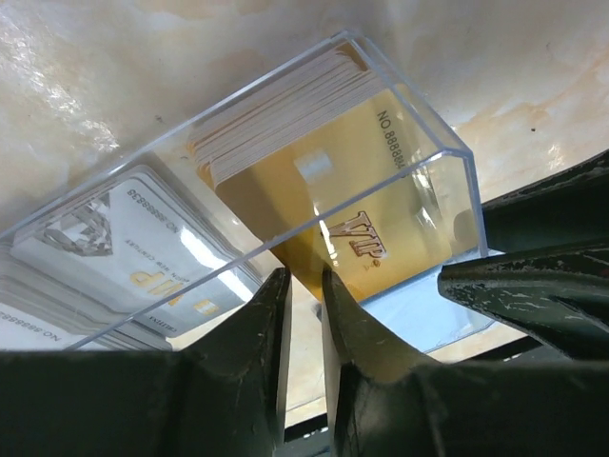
Prompt: Looking at this photo, what's the depth of the point at 412,274?
Response: Roughly 0.153 m.

Prompt: I'd like the distance from the camera to the point at 470,227.
Response: It's 0.128 m away.

Prompt: What is the distance between the camera and the point at 114,252?
Response: Estimated at 0.149 m.

Prompt: What distance is the point at 32,133 from the camera at?
Response: 0.120 m from the camera.

Prompt: Is distance camera to the point at 225,129 smaller than 0.09 m? Answer yes or no.
Response: No.

Prompt: Which one's nearer, the point at 186,295 or the point at 415,79?
Response: Looks like the point at 415,79.

Prompt: Let me check the distance from the point at 412,274 to the point at 32,133.
Response: Close to 0.133 m.

